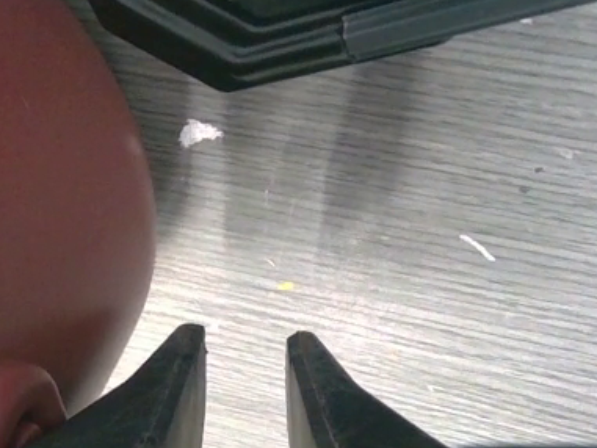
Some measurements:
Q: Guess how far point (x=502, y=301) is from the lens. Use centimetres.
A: It's about 15.8 cm away.
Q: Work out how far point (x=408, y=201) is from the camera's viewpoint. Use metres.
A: Roughly 0.146 m from the viewpoint.
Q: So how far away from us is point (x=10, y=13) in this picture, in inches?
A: 4.0 in or so.
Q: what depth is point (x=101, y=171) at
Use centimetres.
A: Approximately 11.2 cm.
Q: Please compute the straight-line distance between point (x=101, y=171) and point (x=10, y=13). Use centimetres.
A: roughly 2.7 cm
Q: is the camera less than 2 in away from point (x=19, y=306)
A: no
